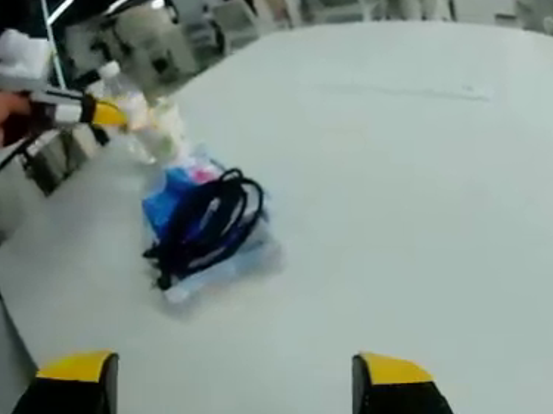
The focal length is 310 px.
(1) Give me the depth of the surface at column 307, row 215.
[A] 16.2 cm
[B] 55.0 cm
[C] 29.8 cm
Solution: C
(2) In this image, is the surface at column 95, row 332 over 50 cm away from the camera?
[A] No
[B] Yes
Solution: A
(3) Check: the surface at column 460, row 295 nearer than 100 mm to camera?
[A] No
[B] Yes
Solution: A
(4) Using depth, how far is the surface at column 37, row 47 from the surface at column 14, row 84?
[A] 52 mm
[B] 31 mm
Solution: A
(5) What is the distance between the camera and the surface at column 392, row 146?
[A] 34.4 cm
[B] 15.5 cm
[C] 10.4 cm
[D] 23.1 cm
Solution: A
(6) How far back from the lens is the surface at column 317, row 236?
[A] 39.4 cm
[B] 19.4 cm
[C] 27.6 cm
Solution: C
